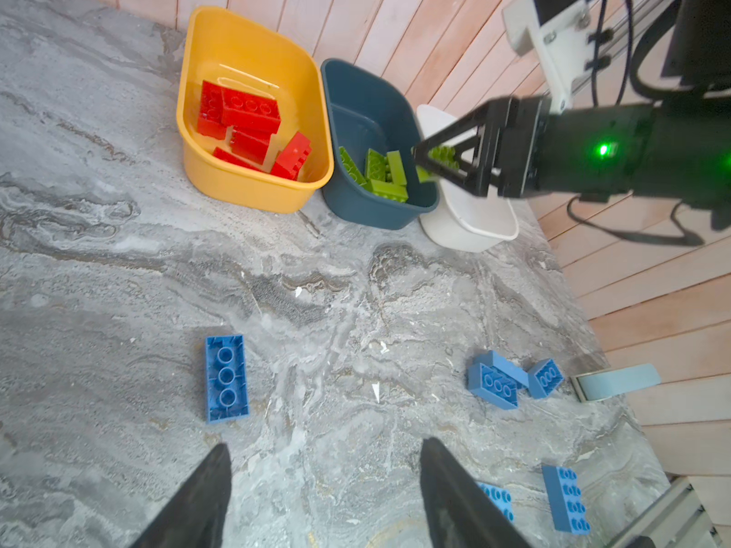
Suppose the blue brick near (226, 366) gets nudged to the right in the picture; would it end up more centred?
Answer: yes
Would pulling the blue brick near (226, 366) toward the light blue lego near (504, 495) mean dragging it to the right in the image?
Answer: yes
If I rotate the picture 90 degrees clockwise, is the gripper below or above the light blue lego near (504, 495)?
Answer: above
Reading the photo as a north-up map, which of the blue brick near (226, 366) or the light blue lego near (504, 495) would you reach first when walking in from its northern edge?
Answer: the blue brick
